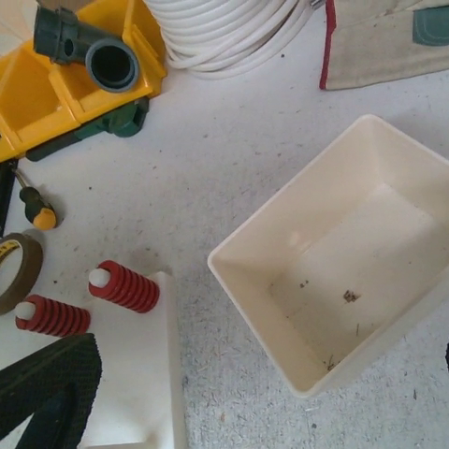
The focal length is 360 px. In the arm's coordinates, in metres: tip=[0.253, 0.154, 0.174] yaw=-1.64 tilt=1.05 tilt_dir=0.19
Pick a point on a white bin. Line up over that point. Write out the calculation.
White bin: pixel (372, 234)
Going straight down, the gripper lands at: (376, 398)
Error right in the image ≈ 0.013 m
Error up in the image ≈ 0.111 m
Image right, in the arm's axes = (cos(yaw), sin(yaw)) = (cos(-1.64), sin(-1.64)) = (-0.069, -0.998)
Image up, in the arm's axes = (-sin(yaw), cos(yaw)) = (0.998, -0.069)
Move = error right * image right + error up * image up = 0.013 * (-0.069, -0.998) + 0.111 * (0.998, -0.069) = (0.110, -0.021) m
Target = tip + move = (0.253, 0.154) + (0.110, -0.021) = (0.363, 0.133) m
Length of the move = sqrt(0.110^2 + (-0.021)^2) = 0.112 m
Lined up before moving (within 0.02 m)? 0.112 >= 0.02, so no
